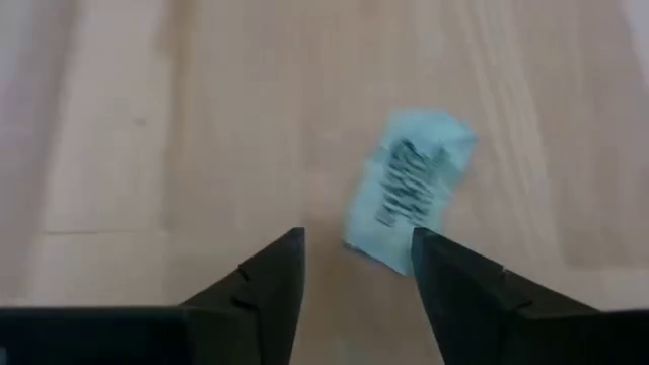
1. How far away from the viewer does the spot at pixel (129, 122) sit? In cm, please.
13.2 centimeters
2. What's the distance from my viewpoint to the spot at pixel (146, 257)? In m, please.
0.118 meters
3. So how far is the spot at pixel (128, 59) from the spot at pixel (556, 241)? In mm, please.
185 millimeters
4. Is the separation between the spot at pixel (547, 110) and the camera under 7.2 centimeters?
Nope
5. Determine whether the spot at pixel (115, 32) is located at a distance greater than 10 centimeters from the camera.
Yep
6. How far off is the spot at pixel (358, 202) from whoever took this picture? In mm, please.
123 millimeters
